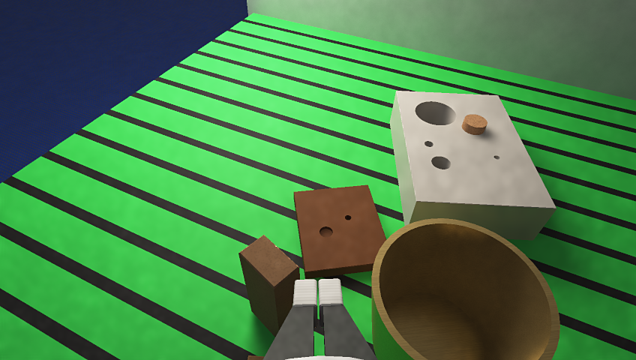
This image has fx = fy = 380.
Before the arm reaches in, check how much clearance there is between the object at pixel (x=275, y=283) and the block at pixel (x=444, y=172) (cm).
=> about 13.0 centimetres
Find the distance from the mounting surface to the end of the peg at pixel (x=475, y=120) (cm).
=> about 1.0 centimetres
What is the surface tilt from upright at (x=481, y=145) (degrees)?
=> about 90 deg
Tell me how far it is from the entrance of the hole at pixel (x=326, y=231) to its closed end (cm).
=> about 0.3 centimetres
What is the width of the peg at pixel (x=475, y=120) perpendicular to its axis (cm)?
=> about 2.3 centimetres
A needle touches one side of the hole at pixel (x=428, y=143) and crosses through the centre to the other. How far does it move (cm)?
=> about 0.9 centimetres
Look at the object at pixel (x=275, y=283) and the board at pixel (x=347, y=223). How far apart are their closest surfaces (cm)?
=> about 2.9 centimetres
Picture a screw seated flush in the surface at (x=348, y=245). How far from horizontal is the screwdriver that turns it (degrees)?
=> about 90 deg
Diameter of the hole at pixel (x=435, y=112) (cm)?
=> about 4.4 centimetres
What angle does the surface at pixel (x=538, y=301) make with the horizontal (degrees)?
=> about 84 deg
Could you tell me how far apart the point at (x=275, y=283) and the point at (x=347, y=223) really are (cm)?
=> about 13.5 centimetres
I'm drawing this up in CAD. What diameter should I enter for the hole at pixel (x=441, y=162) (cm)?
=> about 1.8 centimetres
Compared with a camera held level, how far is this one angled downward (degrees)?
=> about 46 deg
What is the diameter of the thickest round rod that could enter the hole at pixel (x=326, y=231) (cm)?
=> about 1.2 centimetres
